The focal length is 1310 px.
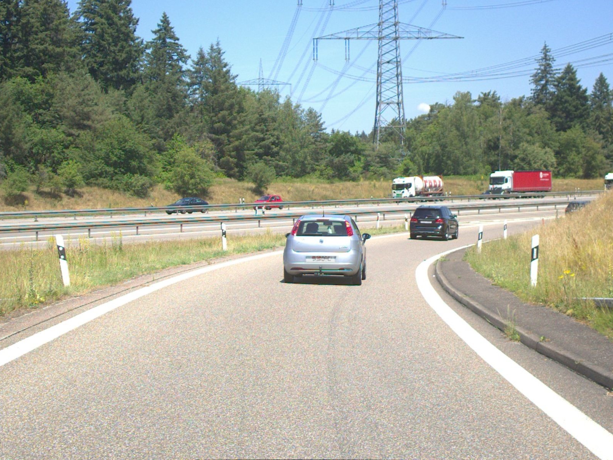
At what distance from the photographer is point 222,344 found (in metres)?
15.2

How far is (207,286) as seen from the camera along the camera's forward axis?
84.2 feet

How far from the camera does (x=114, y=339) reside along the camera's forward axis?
1540cm

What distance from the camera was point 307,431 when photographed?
930 cm

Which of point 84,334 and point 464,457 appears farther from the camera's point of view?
point 84,334

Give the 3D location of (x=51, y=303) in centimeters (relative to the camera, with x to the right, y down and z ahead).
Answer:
(-404, 115, 2070)

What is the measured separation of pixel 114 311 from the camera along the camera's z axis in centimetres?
1911

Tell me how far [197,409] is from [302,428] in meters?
1.26

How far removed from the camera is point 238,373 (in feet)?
41.3

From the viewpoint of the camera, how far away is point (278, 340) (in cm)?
1579

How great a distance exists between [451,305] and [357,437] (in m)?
13.6

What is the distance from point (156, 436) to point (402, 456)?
1.77 metres

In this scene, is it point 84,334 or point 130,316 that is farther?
point 130,316

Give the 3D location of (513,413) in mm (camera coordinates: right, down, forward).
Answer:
(1638, 1436, 10390)

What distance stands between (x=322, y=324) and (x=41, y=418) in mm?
8720

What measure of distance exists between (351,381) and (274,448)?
3.73 metres

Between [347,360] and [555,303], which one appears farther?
[555,303]

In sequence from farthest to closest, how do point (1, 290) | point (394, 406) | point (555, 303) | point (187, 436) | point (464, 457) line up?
point (555, 303) > point (1, 290) > point (394, 406) > point (187, 436) > point (464, 457)

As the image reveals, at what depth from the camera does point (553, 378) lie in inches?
508

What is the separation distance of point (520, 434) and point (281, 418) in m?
1.78

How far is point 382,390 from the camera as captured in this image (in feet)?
38.0

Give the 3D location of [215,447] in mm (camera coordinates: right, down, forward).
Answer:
(-607, 1442, 8752)

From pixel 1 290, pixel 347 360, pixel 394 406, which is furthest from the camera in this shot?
pixel 1 290
